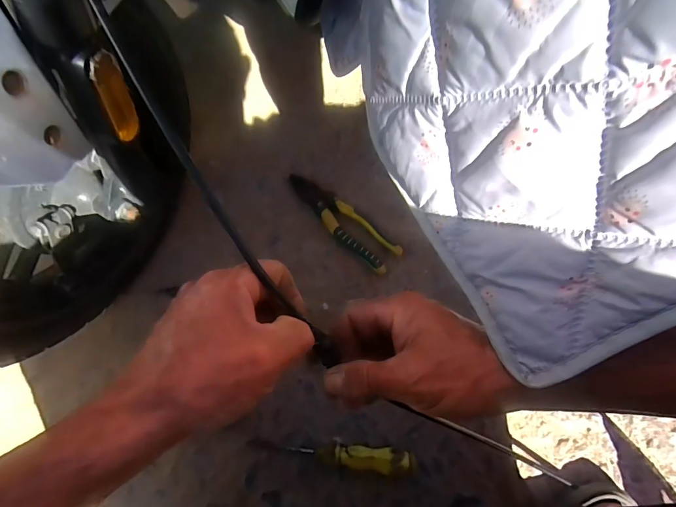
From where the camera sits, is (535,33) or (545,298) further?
(545,298)

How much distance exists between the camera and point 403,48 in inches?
7.82

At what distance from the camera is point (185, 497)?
45.9 cm

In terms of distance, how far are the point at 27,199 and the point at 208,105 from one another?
1.124 ft

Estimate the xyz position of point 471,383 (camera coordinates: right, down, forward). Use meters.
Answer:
(0.077, 0.075, 0.215)

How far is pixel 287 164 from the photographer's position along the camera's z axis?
573 mm

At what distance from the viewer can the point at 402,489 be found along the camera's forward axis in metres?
0.452

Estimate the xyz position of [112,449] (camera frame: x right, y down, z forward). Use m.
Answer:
(-0.100, 0.087, 0.166)

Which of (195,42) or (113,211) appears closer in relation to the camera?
(113,211)

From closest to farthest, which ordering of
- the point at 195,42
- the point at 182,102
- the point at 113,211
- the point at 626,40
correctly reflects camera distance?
1. the point at 626,40
2. the point at 113,211
3. the point at 182,102
4. the point at 195,42

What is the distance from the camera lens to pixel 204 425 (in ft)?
0.587

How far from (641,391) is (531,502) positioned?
1.186ft

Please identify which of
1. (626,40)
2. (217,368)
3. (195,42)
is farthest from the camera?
(195,42)

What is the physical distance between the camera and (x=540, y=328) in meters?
0.202

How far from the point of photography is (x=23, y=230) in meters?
0.318

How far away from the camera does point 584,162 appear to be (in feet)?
0.547

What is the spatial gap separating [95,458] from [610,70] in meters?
0.260

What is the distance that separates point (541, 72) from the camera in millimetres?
152

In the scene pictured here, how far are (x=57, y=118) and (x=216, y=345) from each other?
0.663ft

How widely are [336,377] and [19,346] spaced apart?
33.6 cm

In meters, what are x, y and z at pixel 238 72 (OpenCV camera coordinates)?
(-0.160, -0.294, 0.609)

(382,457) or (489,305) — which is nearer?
(489,305)

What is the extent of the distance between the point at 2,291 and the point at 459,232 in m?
0.402
